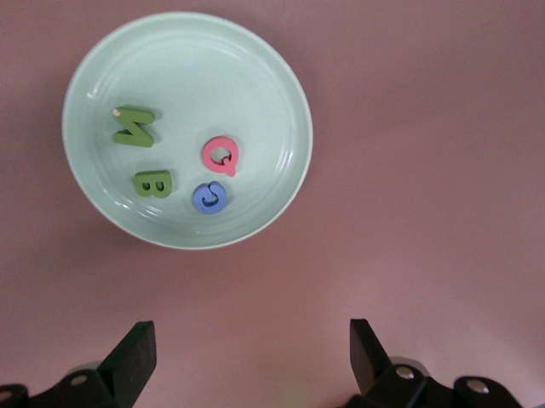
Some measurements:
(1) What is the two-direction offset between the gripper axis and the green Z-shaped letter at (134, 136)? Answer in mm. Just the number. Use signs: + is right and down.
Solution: [-104, -104]
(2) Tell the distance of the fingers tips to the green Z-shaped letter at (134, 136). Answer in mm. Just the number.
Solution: 192
